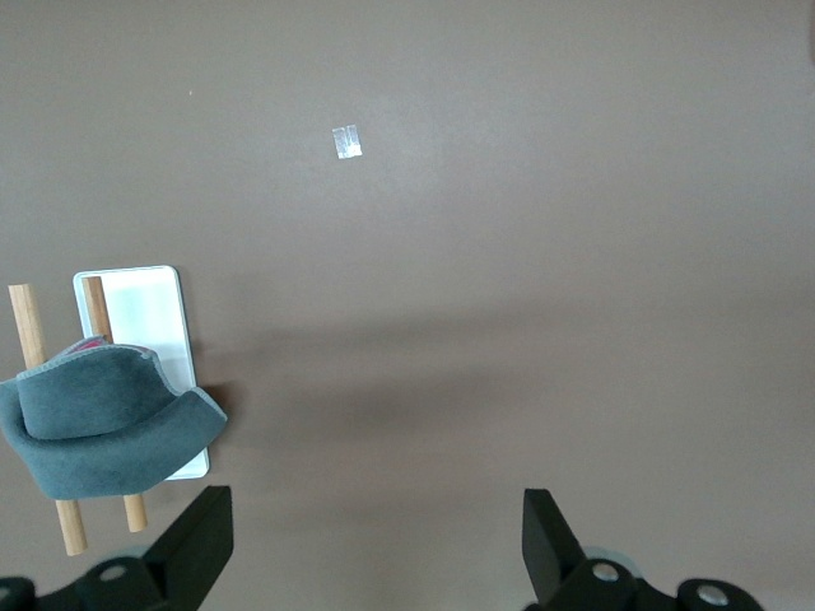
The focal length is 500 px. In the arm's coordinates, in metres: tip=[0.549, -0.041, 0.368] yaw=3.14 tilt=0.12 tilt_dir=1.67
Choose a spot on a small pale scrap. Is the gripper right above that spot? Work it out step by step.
Small pale scrap: pixel (347, 139)
Going straight down, the gripper lands at: (397, 297)
Gap right in the picture ≈ -0.046 m
Gap up in the picture ≈ 0.165 m
Picture right, in the arm's axes = (cos(yaw), sin(yaw)) = (cos(3.14), sin(3.14)) = (-1.000, 0.002)
Picture up, in the arm's axes = (-sin(yaw), cos(yaw)) = (-0.002, -1.000)
Move = gap right × picture right + gap up × picture up = -0.046 × (-1.000, 0.002) + 0.165 × (-0.002, -1.000) = (0.046, -0.165) m
Goal = tip + move = (0.549, -0.041) + (0.046, -0.165) = (0.595, -0.206) m
Length of the move = √(0.046² + (-0.165)²) = 0.171 m
Lined up (within 0.02 m)? 0.171 ≥ 0.02, so no
